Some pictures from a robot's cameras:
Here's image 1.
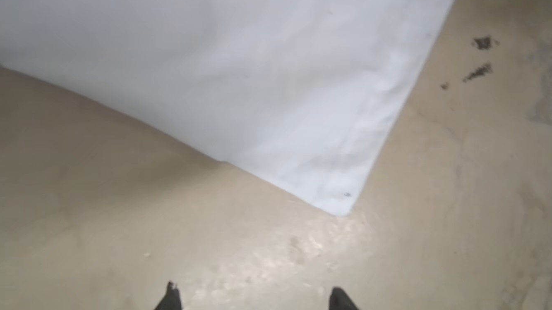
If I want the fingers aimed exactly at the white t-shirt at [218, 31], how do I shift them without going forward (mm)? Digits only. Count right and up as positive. [-19, 70]
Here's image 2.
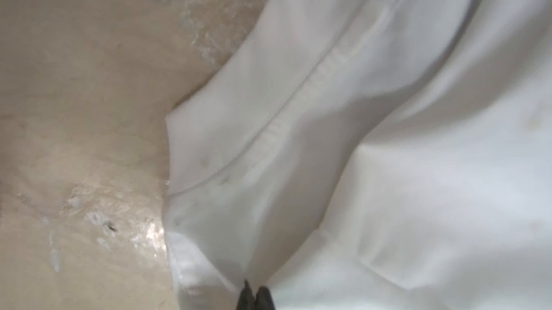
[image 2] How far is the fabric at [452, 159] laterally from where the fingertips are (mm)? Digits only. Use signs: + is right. 61
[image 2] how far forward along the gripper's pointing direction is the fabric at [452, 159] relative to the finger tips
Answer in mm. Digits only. 12
